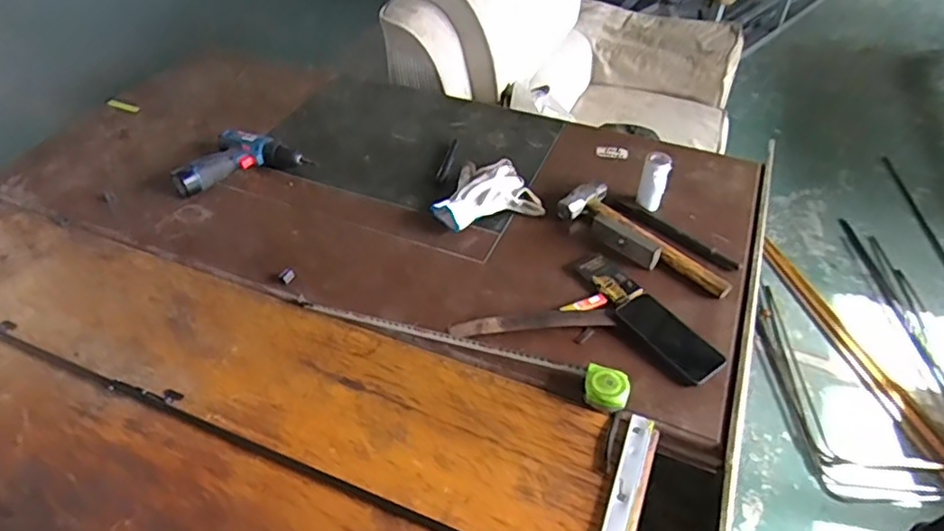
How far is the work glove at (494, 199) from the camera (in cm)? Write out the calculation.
Endpoints: (432, 214), (535, 194)
True size ~ 18.9 cm
Size in pixels = sqrt((535 - 432)**2 + (214 - 194)**2) = 105 px
Focal length ~ 620 px
Depth = focal length * true size / size in pixels = 620 * 18.9 / 105 = 111.6 cm
